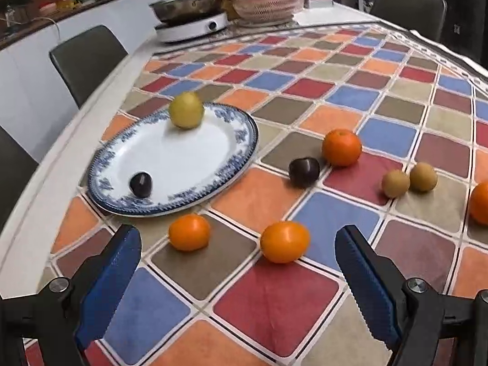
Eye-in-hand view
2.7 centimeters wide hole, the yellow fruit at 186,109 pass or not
no

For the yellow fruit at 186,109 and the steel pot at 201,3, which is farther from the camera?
the steel pot

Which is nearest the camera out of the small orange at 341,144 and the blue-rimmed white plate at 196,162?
the small orange

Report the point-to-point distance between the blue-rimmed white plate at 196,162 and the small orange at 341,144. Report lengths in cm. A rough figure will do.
16 centimeters

